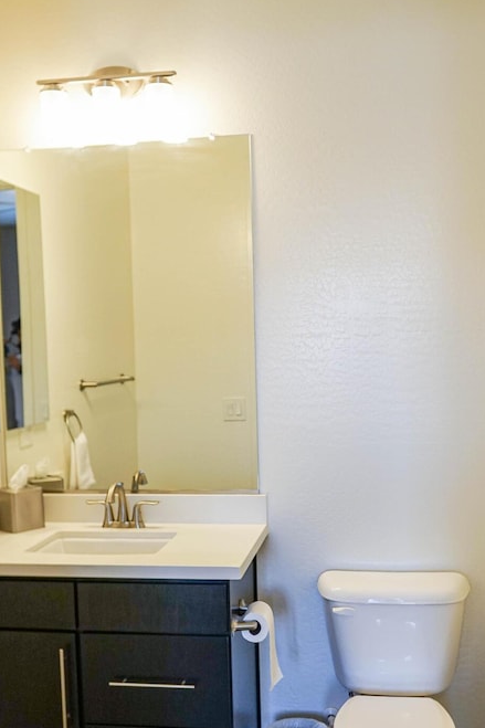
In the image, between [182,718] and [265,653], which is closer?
[182,718]

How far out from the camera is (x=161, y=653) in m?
2.43

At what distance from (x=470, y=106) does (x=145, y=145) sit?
1.04m

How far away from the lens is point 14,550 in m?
2.65

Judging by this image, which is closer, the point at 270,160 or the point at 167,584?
the point at 167,584

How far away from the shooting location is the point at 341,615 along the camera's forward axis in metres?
2.61

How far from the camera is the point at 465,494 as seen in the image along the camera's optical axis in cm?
279

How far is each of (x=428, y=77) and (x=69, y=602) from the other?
1.92 meters

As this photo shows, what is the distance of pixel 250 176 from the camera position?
9.43 feet

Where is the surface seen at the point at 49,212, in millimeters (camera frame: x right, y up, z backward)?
(-661, 515, -3045)

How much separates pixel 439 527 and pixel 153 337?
1132 millimetres

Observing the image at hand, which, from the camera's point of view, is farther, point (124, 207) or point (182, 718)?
point (124, 207)

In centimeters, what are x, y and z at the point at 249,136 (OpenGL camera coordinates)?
(2, 73, -288)

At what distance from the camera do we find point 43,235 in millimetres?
3048

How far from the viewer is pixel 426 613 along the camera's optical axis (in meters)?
2.56

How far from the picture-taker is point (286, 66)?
9.35ft

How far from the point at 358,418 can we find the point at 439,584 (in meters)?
0.58

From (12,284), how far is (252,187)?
89 centimetres

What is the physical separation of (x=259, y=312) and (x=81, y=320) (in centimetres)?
62

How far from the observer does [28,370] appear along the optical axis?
3057mm

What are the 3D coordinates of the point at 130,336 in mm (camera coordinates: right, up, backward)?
(-376, 92, -2974)
